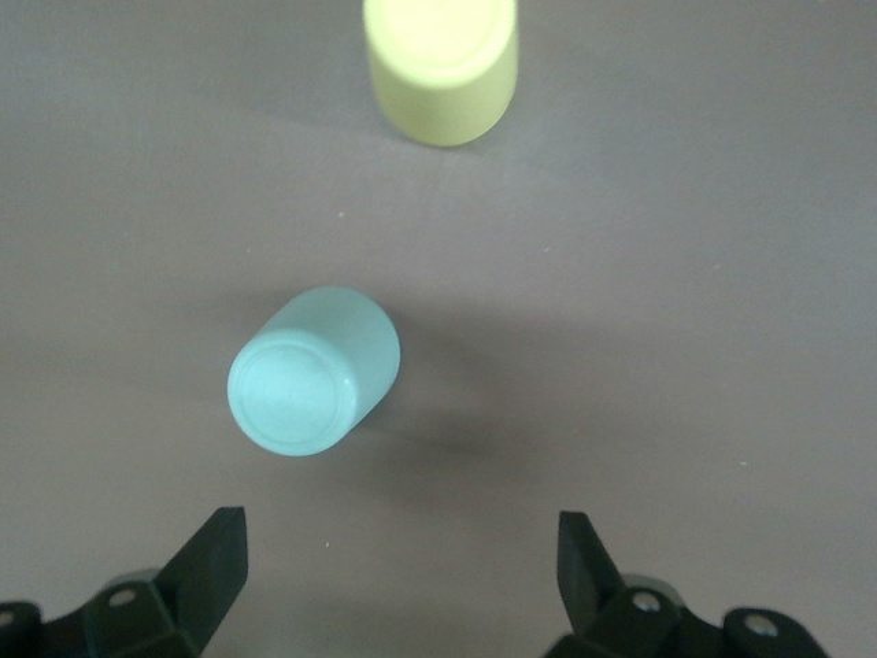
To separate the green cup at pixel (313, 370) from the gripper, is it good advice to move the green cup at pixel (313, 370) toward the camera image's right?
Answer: no
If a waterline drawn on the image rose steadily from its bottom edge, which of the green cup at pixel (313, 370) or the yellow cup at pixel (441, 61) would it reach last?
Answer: the yellow cup
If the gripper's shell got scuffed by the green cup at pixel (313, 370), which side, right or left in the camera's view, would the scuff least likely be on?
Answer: right
